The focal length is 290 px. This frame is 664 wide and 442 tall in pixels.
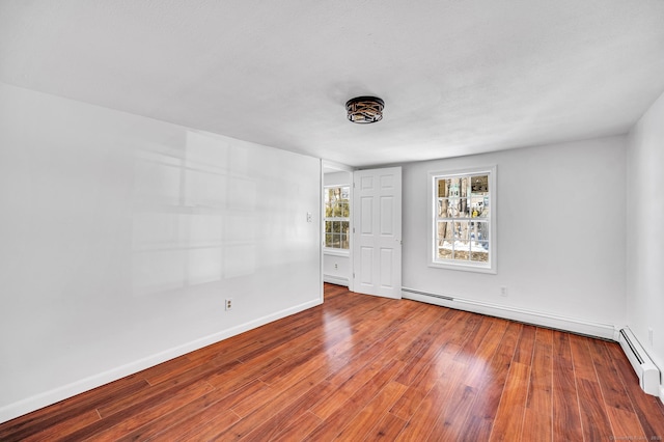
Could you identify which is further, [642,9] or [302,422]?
[302,422]

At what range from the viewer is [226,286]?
3311mm

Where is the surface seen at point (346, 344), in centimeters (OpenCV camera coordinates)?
(15, 133, 314)

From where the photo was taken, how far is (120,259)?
250 cm

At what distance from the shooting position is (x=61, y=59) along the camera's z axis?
169 cm

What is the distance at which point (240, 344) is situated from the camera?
10.3ft

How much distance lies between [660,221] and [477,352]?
1.84 meters

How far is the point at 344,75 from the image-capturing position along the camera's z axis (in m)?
1.85

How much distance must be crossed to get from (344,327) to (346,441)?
185cm

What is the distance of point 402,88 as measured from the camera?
2039 millimetres

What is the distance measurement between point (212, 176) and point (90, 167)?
1044 mm

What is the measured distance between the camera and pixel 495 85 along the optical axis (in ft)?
6.56

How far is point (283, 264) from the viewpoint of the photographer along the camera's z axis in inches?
158

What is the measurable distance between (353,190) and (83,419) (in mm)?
4351

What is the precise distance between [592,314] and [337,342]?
2.99 meters

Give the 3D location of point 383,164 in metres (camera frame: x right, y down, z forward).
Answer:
(0.89, -0.98, 5.07)

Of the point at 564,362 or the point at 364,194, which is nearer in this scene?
the point at 564,362

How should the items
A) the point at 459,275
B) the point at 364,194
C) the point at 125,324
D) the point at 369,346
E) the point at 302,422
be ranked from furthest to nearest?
the point at 364,194 → the point at 459,275 → the point at 369,346 → the point at 125,324 → the point at 302,422

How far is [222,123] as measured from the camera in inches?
112

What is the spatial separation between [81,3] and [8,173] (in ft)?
4.94

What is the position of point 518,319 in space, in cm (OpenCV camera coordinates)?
(244, 128, 383)

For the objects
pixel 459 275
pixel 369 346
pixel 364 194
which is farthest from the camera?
pixel 364 194
